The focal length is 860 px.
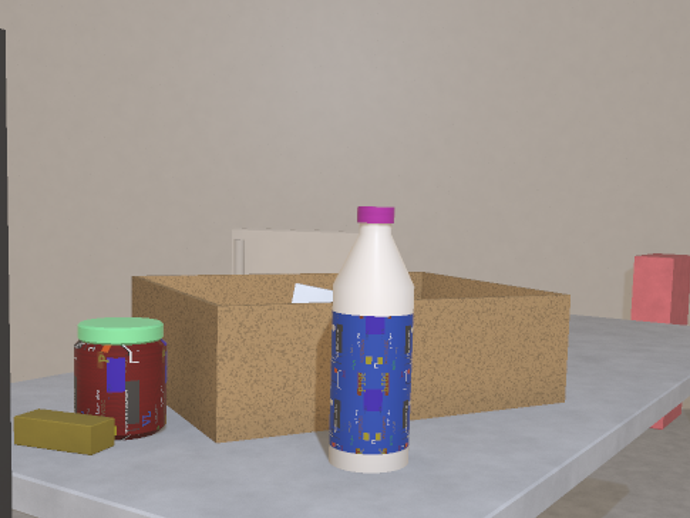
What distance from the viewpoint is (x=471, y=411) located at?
873mm

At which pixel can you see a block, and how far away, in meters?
[64,431], 0.714 meters

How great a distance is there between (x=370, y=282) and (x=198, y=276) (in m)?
0.42

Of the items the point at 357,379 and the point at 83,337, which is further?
the point at 83,337

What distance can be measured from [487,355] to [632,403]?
19.2cm

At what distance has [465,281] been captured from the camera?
1089mm

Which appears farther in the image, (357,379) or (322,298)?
(322,298)

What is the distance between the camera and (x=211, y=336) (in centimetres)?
75.6

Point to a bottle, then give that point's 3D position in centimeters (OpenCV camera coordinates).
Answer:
(372, 352), at (2.1, 7.3, 66.5)

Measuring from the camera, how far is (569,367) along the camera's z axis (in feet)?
3.73

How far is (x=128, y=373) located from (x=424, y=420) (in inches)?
11.33

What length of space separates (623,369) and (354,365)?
600mm

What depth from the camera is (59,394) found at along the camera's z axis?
0.92m

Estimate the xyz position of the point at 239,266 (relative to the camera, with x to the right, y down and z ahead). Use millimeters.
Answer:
(-277, 22, 2284)

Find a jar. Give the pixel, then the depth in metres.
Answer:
(121, 373), 0.743 metres

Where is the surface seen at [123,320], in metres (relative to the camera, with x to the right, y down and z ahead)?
(-0.201, 0.057, 0.788)

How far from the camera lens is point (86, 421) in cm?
71.7

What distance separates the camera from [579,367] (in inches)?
44.88

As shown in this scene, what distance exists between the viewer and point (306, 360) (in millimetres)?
782
